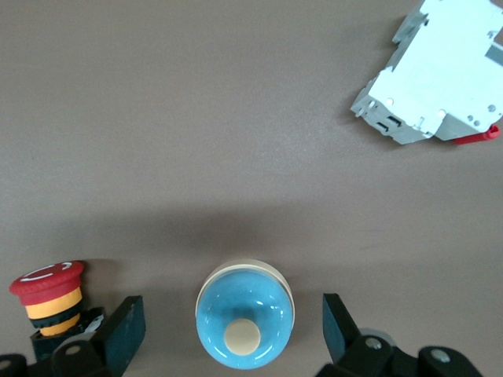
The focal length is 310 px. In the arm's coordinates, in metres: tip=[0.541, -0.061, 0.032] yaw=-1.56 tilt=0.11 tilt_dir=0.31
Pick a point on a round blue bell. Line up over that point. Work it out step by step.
Round blue bell: pixel (244, 316)
Spot straight below the gripper: (234, 295)
Error right in the picture ≈ 0.006 m
Error up in the picture ≈ -0.010 m
Picture right, in the arm's axes = (cos(yaw), sin(yaw)) = (cos(-1.56), sin(-1.56)) = (0.011, -1.000)
Picture up, in the arm's axes = (-sin(yaw), cos(yaw)) = (1.000, 0.011)
Move = error right × picture right + error up × picture up = 0.006 × (0.011, -1.000) + (-0.010) × (1.000, 0.011) = (-0.010, -0.006) m
New position = tip + move = (0.541, -0.061) + (-0.010, -0.006) = (0.531, -0.067) m
Distance to move = √((-0.010)² + (-0.006)²) = 0.012 m
Already lined up (within 0.02 m)? 0.012 < 0.02, so yes
